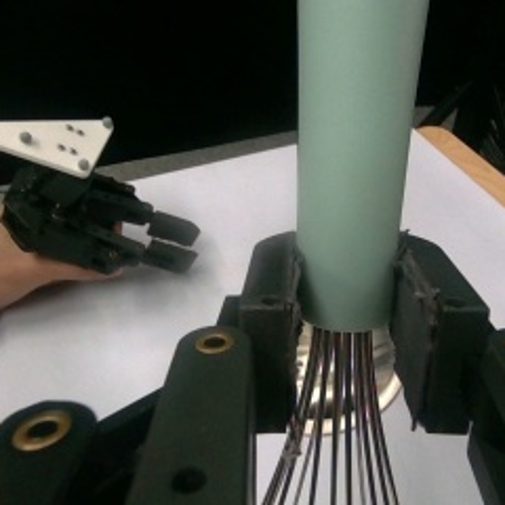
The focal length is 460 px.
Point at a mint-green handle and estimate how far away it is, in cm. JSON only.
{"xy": [358, 34], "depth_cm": 8.0}
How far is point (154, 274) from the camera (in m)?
0.405
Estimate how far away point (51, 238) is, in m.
0.316
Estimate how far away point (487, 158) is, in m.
1.541
